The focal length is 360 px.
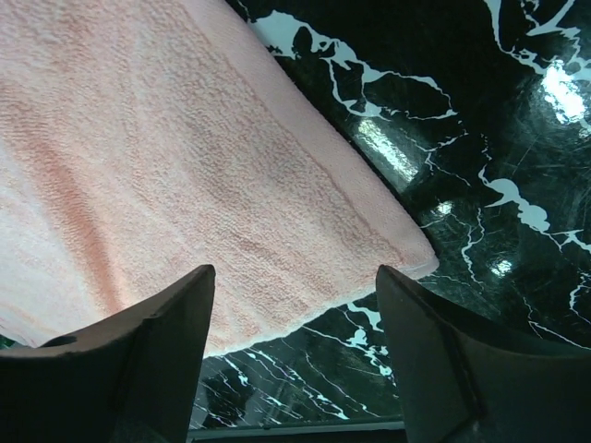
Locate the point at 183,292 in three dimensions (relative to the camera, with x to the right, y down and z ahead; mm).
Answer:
(-35, 20, 108)

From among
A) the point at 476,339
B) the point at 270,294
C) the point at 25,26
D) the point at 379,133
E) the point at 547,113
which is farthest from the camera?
the point at 270,294

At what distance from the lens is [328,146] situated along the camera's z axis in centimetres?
14.3

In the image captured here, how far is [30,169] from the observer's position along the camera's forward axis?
23.4 centimetres

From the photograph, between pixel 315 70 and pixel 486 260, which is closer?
pixel 315 70

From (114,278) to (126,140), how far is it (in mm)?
151

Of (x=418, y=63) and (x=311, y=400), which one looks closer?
(x=418, y=63)

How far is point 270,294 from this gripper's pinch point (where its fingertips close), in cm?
7.6

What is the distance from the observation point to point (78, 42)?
0.15 meters

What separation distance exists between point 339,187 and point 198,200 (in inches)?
3.10

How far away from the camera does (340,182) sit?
151 mm

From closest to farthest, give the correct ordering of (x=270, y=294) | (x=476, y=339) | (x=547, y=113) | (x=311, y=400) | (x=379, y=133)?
1. (x=476, y=339)
2. (x=547, y=113)
3. (x=379, y=133)
4. (x=270, y=294)
5. (x=311, y=400)

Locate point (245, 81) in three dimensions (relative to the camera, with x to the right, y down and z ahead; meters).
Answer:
(-0.021, -0.055, 0.138)

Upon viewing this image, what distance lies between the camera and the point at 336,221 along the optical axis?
0.16 m

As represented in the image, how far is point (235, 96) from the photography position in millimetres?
144

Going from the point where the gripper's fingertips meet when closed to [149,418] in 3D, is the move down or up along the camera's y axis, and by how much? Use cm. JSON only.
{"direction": "down", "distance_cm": 2.4}

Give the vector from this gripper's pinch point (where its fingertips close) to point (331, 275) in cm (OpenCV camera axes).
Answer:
(1.9, 0.7, 4.1)

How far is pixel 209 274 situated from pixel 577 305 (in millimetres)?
151

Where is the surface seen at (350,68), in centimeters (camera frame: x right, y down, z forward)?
(1.7, -5.3, 12.1)

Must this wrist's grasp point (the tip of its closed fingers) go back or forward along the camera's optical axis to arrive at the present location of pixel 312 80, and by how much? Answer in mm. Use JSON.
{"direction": "back", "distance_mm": 21}

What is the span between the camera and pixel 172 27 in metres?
0.13

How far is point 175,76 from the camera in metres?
0.15

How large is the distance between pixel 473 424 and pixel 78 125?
211 mm

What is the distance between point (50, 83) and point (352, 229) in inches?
6.41

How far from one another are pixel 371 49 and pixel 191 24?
6.6 centimetres

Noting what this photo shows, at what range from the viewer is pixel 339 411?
30.7 cm

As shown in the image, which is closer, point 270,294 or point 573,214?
point 573,214
